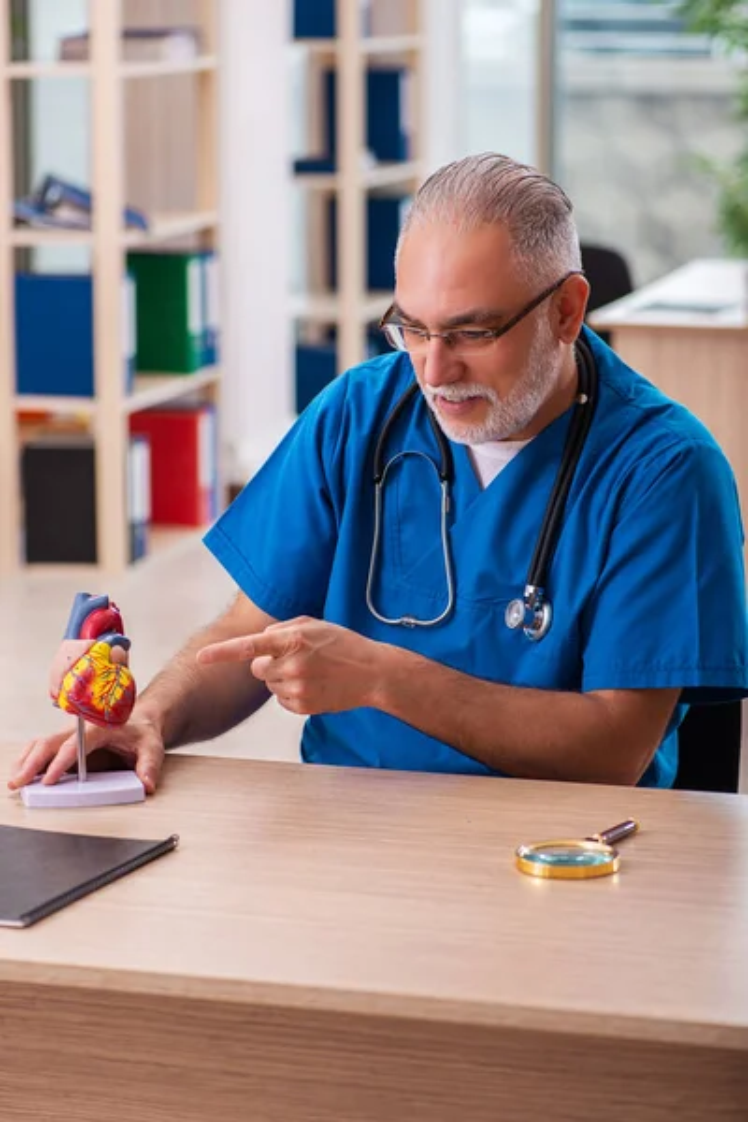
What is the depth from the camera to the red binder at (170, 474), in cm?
592.6
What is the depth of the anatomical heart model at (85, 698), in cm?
179.9
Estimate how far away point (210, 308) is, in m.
5.91
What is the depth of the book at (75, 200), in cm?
530.5
